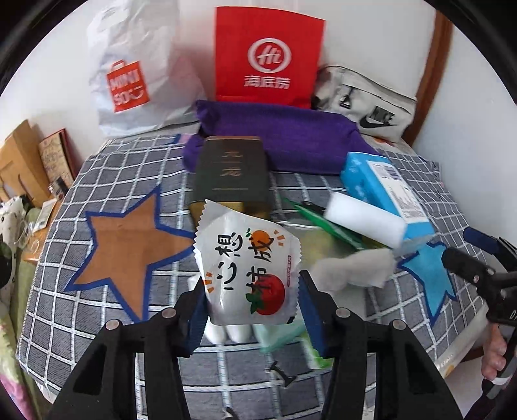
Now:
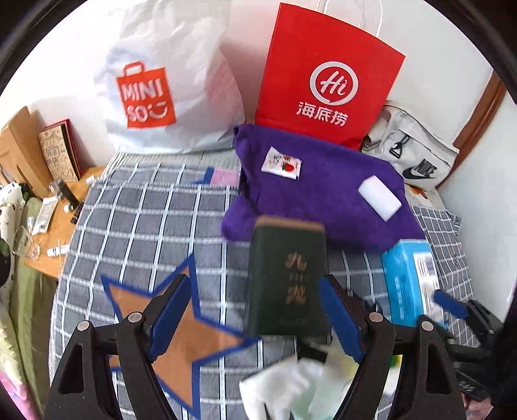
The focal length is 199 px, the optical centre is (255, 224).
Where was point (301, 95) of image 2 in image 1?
[245, 70]
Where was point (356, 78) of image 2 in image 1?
[288, 47]
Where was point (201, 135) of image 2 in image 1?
[170, 110]
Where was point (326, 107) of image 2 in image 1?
[268, 75]
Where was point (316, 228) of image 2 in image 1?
[253, 138]
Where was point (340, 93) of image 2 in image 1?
[276, 61]
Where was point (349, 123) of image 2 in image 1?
[292, 85]
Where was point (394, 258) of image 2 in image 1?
[349, 170]
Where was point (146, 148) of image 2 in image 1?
[129, 130]
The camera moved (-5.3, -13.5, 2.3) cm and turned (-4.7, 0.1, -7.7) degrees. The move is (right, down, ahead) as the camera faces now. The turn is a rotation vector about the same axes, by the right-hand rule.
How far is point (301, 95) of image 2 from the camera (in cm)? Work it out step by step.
In image 1: (245, 70)
Lens distortion: too large to triangulate
Depth ≈ 27.6 cm
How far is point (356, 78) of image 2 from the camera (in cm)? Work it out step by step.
In image 1: (288, 47)
Lens distortion: too large to triangulate
Depth ≈ 23.0 cm
